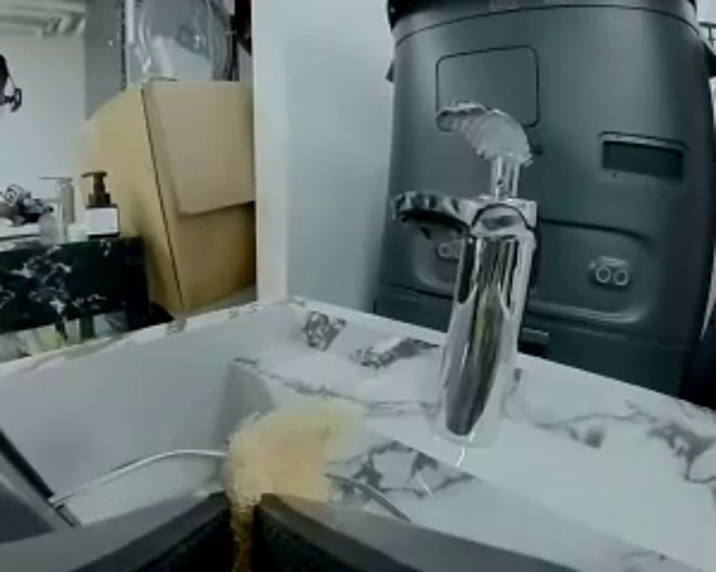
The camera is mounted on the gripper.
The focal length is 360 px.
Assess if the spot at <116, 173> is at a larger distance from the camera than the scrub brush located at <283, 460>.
yep
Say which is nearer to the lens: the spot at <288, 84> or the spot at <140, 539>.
the spot at <140, 539>
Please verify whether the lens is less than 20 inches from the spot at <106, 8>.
nope
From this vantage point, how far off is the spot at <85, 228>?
23.0 inches
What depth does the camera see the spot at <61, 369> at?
6.9 inches
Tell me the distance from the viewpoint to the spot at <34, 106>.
86.5 inches
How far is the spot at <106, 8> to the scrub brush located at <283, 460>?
81.2 inches
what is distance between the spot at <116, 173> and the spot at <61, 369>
26.9 inches
